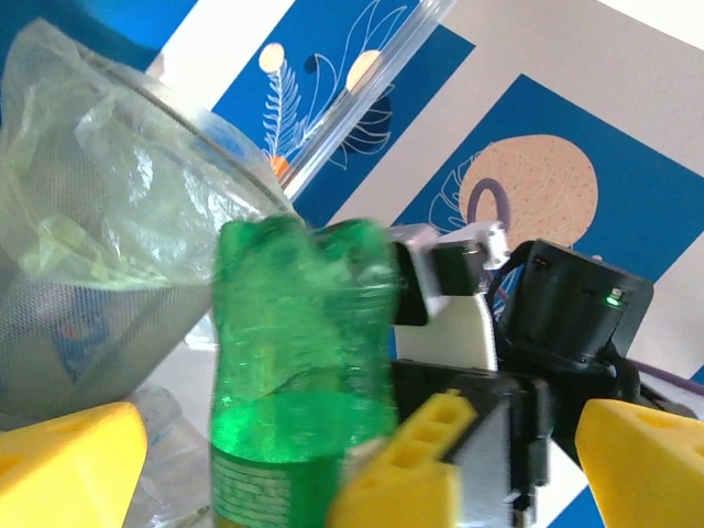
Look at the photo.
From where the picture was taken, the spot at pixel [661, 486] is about 7 cm away.
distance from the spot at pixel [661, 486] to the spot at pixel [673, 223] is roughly 78 cm
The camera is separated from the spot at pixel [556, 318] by 22 cm.
